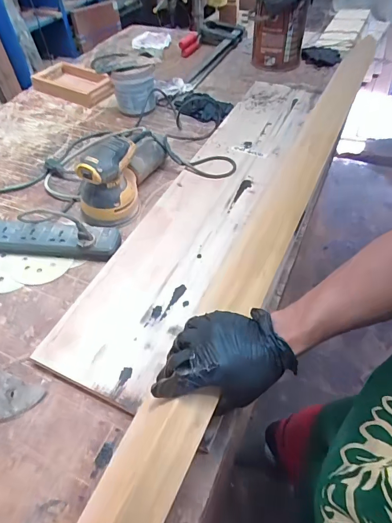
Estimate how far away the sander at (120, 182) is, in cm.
74.4
